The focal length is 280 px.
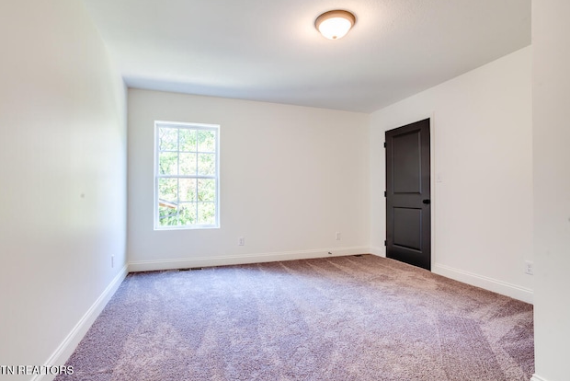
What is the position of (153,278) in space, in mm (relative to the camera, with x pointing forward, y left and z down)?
(3386, 1598, 1065)

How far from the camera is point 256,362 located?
1.68 m

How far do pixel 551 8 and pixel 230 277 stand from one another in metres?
3.45

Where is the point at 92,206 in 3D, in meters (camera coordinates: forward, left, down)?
(2.24, 1.54, 0.13)

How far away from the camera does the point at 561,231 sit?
1336mm

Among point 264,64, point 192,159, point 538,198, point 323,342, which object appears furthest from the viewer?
point 192,159

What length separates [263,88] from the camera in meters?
3.71

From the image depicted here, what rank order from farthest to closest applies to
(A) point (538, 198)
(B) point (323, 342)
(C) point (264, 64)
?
(C) point (264, 64) > (B) point (323, 342) > (A) point (538, 198)

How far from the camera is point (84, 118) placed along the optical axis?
6.76ft

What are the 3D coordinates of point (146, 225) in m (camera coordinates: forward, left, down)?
(3.75, 1.85, 0.46)

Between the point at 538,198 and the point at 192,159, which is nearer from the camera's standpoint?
the point at 538,198

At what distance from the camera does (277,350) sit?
5.93ft

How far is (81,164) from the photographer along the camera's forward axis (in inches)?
78.8

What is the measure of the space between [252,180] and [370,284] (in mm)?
2153

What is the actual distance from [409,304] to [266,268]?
1.91m

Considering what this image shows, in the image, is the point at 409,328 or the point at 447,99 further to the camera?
the point at 447,99

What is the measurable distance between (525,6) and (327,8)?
1.45 meters

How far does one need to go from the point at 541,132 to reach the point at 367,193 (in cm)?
346

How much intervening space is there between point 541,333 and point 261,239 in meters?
3.26

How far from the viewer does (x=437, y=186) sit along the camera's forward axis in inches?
142

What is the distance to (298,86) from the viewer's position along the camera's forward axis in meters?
3.62

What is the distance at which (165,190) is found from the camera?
12.8 feet

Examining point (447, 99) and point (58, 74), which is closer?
point (58, 74)
